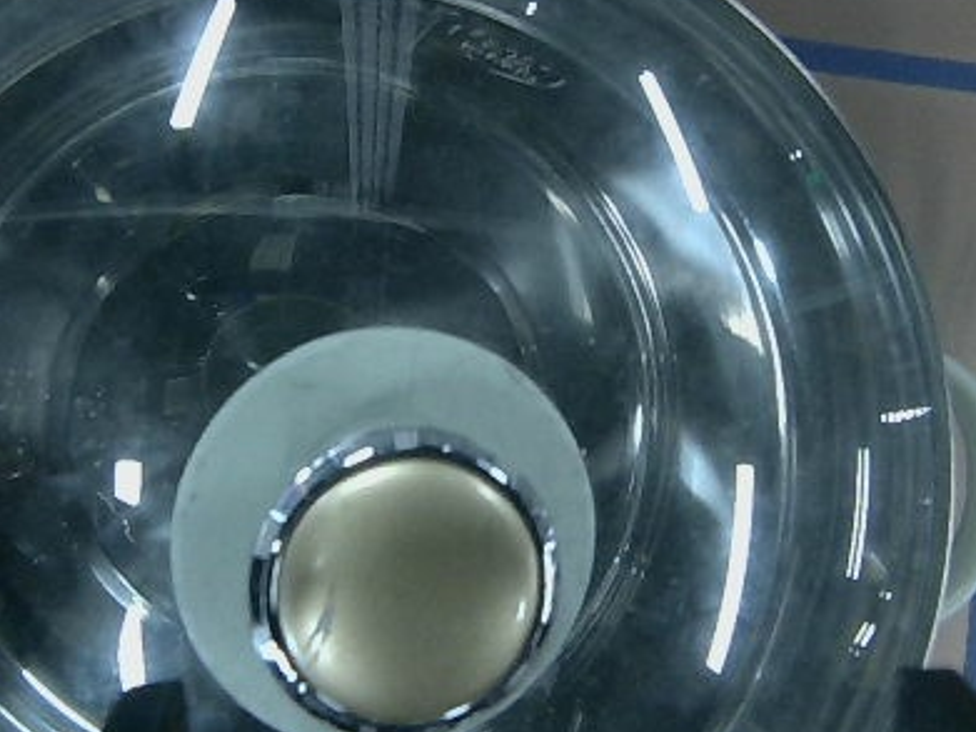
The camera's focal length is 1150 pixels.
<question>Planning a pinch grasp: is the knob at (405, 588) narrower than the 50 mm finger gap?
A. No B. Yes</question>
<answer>B</answer>
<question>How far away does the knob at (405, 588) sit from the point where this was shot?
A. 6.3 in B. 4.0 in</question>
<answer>A</answer>
